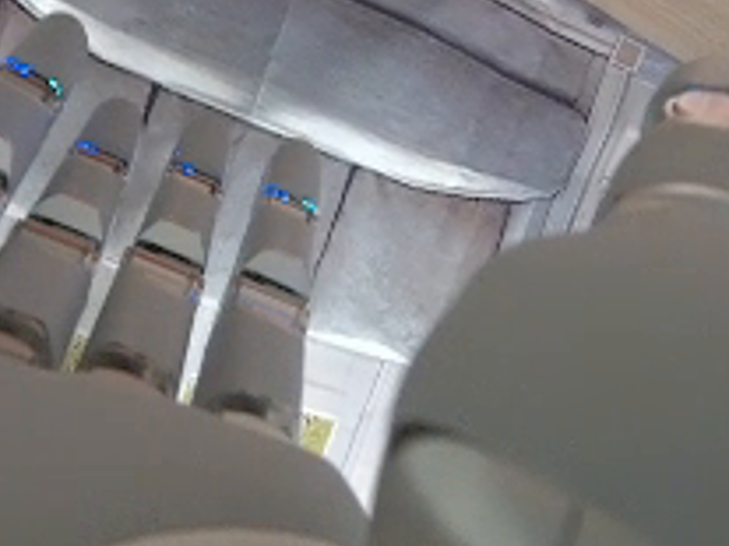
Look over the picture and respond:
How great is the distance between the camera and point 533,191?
778 millimetres

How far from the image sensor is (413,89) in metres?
0.711

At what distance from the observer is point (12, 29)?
625 millimetres

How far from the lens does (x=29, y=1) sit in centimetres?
61.6

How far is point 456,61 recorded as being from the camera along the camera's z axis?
28.44 inches

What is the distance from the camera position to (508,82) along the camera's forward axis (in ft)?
2.458

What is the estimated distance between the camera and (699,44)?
27.90 inches
